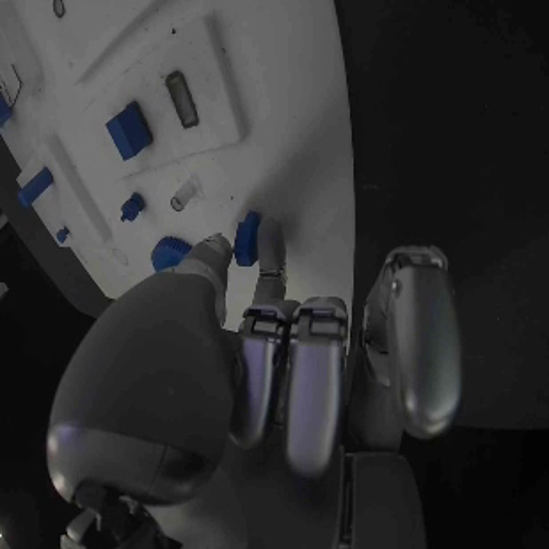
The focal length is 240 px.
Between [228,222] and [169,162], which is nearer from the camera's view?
[169,162]

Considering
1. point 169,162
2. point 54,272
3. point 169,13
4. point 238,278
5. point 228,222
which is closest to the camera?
point 169,13

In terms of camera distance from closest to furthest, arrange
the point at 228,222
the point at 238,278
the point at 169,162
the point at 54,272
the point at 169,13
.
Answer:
the point at 169,13 → the point at 169,162 → the point at 228,222 → the point at 238,278 → the point at 54,272

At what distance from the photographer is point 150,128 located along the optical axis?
11.9 centimetres

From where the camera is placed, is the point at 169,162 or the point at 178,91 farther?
the point at 169,162

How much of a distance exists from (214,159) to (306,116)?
0.058 metres

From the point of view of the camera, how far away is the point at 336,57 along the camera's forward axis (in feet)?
0.280

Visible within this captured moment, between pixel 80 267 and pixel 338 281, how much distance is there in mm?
403

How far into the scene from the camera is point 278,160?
12.4 centimetres

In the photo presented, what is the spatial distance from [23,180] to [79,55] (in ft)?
0.717

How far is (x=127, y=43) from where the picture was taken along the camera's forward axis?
94 millimetres

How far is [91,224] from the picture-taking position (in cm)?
19.6

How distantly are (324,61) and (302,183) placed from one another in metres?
0.052

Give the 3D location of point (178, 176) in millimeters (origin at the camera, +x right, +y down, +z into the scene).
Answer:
(-62, -53, 148)

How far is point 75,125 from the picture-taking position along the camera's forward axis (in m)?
0.137

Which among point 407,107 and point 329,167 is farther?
point 329,167

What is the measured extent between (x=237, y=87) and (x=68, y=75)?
12.2 cm

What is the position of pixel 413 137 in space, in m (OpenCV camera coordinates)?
(0.068, -0.050, 0.101)

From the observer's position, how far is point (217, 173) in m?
0.139

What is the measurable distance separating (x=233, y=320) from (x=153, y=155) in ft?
0.482

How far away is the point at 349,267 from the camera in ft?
0.500

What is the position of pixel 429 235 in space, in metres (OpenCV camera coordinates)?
(0.090, -0.017, 0.127)

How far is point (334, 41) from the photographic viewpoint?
8.2cm
